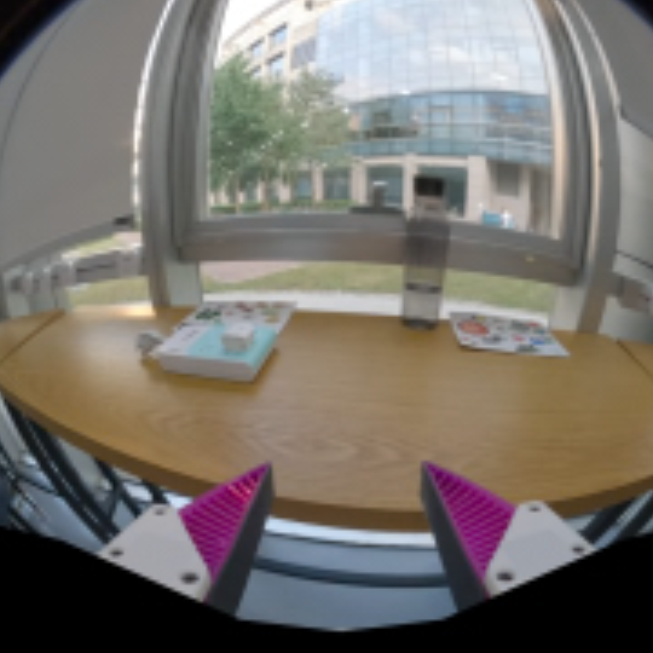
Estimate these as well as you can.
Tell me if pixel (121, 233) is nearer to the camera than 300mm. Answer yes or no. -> No.
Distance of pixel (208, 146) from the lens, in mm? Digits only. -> 624
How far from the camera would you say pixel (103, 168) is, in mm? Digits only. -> 547
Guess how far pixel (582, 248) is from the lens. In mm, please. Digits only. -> 475
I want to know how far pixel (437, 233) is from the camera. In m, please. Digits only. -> 0.450
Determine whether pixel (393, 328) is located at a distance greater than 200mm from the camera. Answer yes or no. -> Yes.
